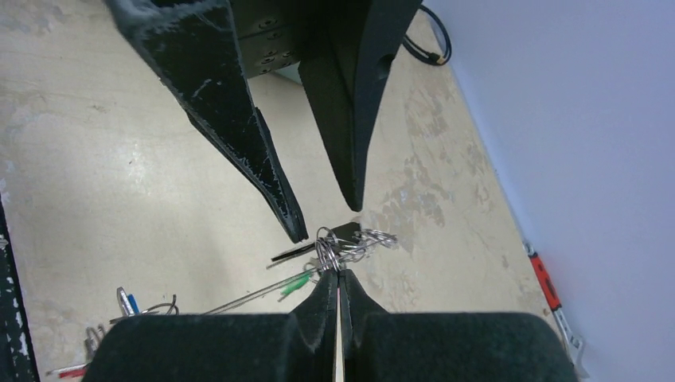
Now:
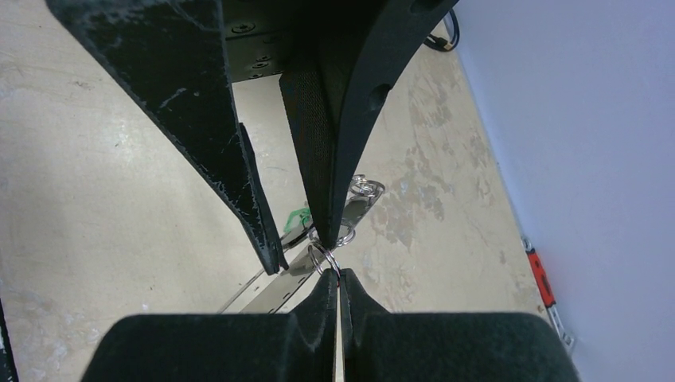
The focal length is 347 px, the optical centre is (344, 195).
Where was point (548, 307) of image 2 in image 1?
[553, 310]
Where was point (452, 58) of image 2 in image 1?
[445, 71]
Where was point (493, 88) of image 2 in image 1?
[486, 98]
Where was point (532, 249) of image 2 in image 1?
[535, 253]
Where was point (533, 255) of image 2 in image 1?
[536, 258]
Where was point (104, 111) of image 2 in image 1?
[119, 131]
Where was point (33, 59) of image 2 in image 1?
[55, 87]
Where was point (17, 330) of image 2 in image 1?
[40, 337]
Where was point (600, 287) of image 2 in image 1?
[604, 288]
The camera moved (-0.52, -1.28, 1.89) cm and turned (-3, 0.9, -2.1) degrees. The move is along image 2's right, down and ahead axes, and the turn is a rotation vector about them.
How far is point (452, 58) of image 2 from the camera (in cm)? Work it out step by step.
Same point in image 1: (445, 71)
Lens distortion: small
Corrected for the turn = (445, 71) rotated by (3, -0.9, 2.1) degrees = (446, 55)
Shift in x = 446 - 452 = -6 px, too small to triangulate
Depth ≈ 66.8 cm
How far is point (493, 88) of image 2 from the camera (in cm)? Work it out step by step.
Same point in image 1: (486, 98)
Lens distortion: small
Corrected for the turn = (486, 98) rotated by (3, -0.9, 2.1) degrees = (486, 84)
Shift in x = 486 - 493 = -7 px, too small to triangulate
Depth ≈ 67.2 cm
